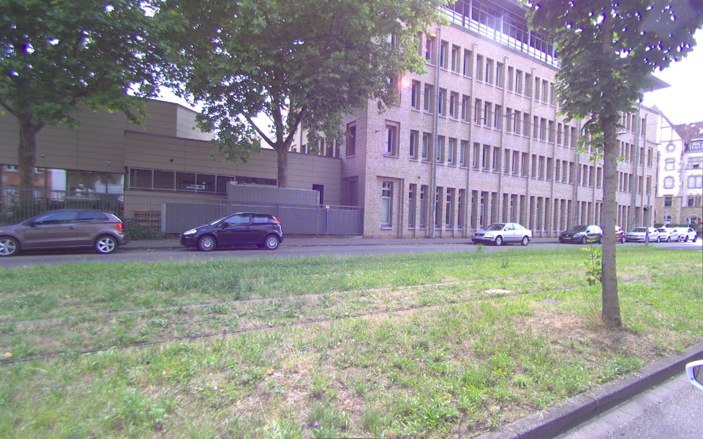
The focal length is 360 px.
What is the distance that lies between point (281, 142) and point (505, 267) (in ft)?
46.3

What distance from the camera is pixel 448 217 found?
89.0 ft

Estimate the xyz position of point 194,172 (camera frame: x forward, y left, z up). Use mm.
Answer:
(24429, 10822, 3216)

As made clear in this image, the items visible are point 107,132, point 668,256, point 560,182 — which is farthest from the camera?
point 560,182

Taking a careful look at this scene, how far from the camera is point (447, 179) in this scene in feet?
87.0

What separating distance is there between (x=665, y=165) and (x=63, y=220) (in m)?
94.0

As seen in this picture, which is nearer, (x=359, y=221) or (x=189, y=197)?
(x=189, y=197)

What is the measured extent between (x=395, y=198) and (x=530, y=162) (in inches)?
621

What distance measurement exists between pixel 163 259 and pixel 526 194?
2996 centimetres

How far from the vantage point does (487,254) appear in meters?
13.9

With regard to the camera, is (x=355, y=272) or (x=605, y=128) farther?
(x=355, y=272)

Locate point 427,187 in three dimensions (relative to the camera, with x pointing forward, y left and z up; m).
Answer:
(25.45, -5.15, 2.34)

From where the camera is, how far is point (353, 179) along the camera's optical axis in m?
24.4

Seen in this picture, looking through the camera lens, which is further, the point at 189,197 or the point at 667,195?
the point at 667,195

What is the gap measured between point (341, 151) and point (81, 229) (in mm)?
16160

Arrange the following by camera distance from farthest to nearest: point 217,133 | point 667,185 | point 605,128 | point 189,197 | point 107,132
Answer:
point 667,185 > point 107,132 > point 189,197 > point 217,133 > point 605,128

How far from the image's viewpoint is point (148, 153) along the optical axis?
752 inches

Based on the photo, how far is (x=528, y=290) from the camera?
279 inches

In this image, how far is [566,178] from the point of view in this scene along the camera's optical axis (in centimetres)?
3551

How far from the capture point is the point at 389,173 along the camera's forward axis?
76.7ft

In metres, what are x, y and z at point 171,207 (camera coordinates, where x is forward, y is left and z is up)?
(17.12, 8.70, 0.65)

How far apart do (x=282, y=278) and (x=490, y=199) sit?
25.8 meters

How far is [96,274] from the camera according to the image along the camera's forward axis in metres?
7.13
